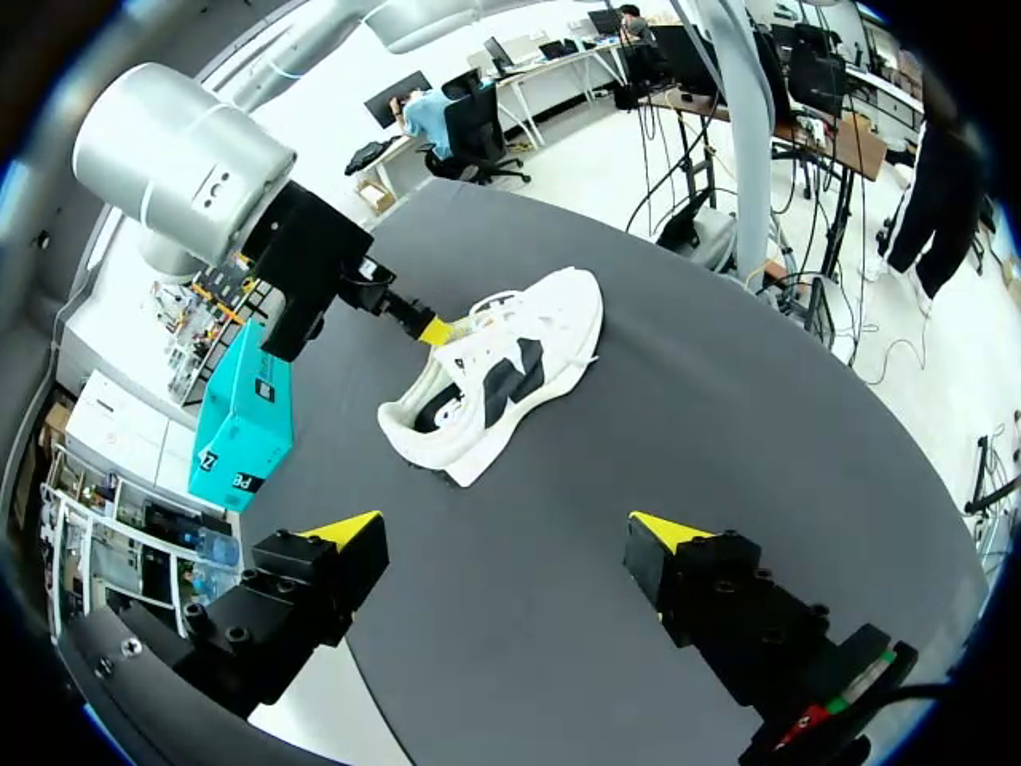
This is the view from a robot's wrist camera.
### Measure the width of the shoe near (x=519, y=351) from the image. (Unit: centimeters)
12 cm

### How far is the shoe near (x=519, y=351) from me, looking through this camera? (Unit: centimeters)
33 cm

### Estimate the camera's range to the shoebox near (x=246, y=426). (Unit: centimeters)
49 cm

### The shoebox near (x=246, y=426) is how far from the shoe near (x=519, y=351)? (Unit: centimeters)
53 cm

